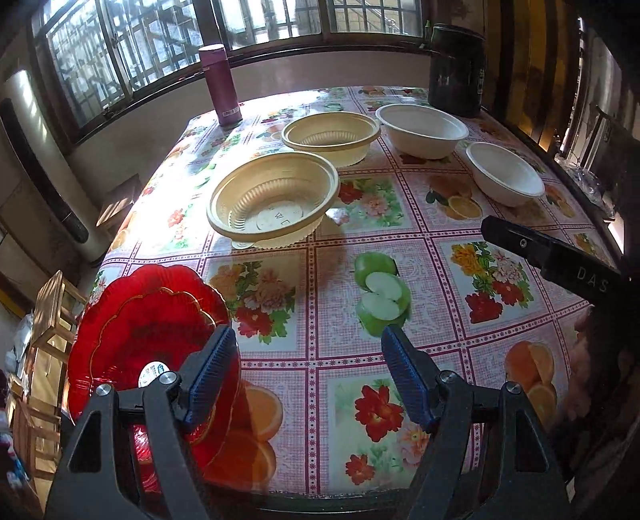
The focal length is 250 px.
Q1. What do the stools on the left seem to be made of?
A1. Wood

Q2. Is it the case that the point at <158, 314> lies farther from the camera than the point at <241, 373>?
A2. Yes.

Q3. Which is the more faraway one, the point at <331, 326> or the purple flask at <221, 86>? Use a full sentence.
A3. In terms of distance to the camera, between the point at <331, 326> and the purple flask at <221, 86> the larger belongs to the purple flask at <221, 86>.

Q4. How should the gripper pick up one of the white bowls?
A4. Grip it gently by the rim and keep it level as you lift.

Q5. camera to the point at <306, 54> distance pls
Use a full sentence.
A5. The point at <306, 54> has a depth from the camera of 92.5 cm.

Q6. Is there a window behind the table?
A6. Yes, there is.

